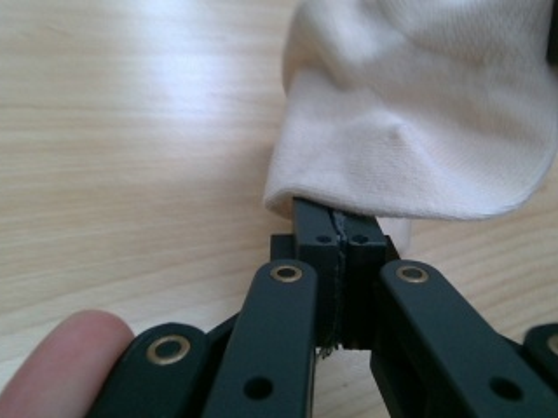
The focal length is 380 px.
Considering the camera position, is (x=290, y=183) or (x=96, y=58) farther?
(x=96, y=58)

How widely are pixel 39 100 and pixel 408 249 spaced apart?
0.600ft

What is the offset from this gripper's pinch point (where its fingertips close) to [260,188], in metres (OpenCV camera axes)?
(-0.021, -0.011, 0.063)

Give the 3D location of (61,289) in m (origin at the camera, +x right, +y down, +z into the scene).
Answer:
(-0.072, 0.027, 0.126)

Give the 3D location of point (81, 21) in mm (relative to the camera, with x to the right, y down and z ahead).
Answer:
(-113, -107, 218)

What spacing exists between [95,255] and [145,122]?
2.90 inches

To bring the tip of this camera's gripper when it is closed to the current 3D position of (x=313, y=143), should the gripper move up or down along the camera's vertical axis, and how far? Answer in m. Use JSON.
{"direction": "up", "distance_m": 0.022}

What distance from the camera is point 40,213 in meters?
0.141

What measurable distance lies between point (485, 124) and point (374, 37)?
0.044 metres

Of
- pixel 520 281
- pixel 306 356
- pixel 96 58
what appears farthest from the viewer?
pixel 96 58

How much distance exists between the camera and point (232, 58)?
0.769 ft

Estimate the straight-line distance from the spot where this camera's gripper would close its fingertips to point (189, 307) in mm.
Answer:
59

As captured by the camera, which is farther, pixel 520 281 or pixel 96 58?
pixel 96 58

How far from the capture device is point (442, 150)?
98mm

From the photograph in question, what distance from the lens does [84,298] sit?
126 millimetres

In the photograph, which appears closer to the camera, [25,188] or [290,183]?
[290,183]

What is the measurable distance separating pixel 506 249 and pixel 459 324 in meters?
0.157

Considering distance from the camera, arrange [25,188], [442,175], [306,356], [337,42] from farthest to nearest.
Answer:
[25,188]
[337,42]
[442,175]
[306,356]

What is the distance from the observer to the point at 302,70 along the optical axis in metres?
0.136

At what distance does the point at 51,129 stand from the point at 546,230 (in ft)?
0.842

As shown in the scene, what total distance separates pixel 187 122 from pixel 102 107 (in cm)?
4.0

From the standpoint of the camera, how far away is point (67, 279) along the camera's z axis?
0.129 meters

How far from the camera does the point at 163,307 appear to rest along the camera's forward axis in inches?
5.14

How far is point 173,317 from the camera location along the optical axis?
0.424ft

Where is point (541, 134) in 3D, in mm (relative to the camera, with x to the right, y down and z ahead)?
(64, -18, 90)

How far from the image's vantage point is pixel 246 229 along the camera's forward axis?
159 millimetres

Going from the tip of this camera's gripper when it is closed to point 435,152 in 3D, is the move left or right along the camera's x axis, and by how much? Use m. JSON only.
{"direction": "right", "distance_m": 0.028}
